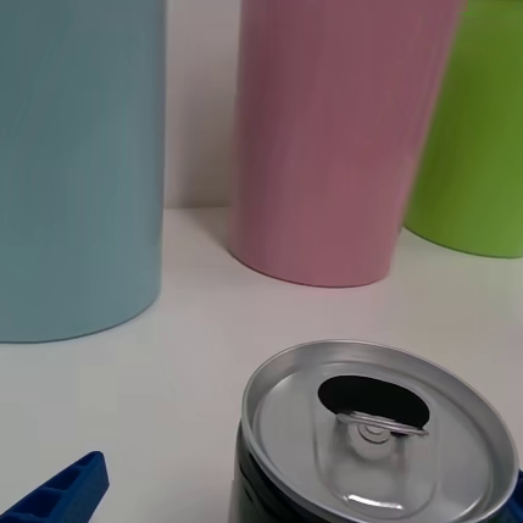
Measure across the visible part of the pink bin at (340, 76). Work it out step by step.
Real size ≈ 14.1 cm
Edge pixels: (237, 105), (431, 113)
Apparent size = √((431 - 237)² + (113 - 105)²) = 194 px
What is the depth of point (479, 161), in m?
0.454
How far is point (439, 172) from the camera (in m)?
0.482
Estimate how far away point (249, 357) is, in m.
0.287
